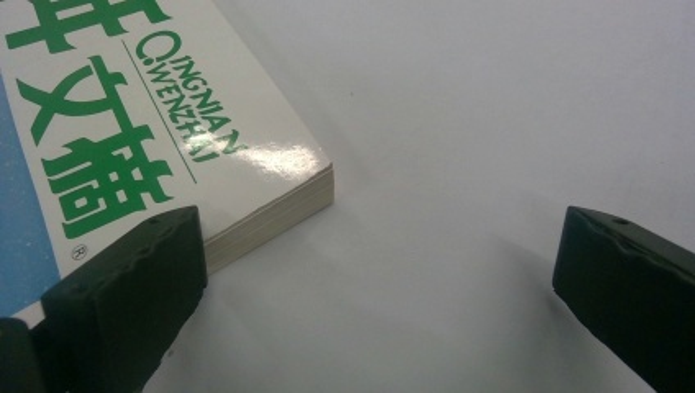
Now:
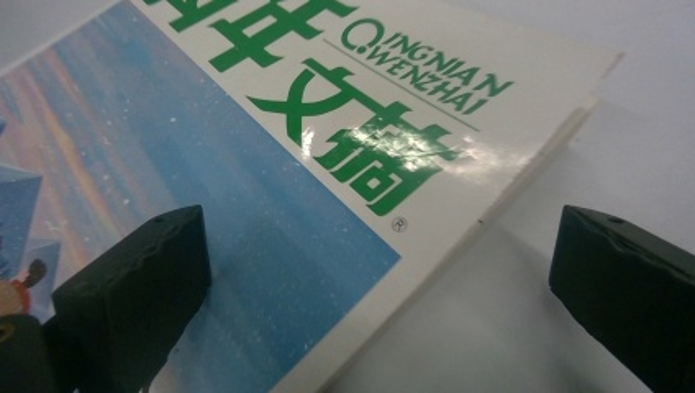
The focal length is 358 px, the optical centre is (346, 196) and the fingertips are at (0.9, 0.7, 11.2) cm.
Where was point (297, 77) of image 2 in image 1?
[75, 71]
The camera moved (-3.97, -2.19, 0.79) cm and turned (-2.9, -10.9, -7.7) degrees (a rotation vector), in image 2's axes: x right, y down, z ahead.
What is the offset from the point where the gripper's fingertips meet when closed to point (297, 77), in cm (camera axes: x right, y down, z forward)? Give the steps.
Same point in image 1: (75, 71)
Lens distortion: small
Without the rotation = (75, 71) rotated by (2.9, 10.9, 7.7) degrees = (183, 37)
Parallax in x = 183 - 297 = -114 px
Pixels from centre = 183 - 346 = -163 px
Depth = (focal length * move right - pixels from centre * move ahead) / parallax = (358 * (-3.97) - (-163) * 0.79) / (-114) = (-1421.26 - (-128.77)) / (-114) = -1292.49 / (-114) = 11.3 cm
Right of the camera = (x - centre x) * depth / focal length = (297 - 346) * 11.3 / 358 = -1.5 cm
Down from the camera = (y - centre y) * depth / focal length = (77 - 196) * 11.3 / 358 = -3.8 cm
Offset = (right, down, depth) - fingertips = (-1.5, -3.8, 11.3) - (0.9, 0.7, 11.2) = (-2.4, -4.5, 0.1) cm
Is that point where the fingertips would close? no
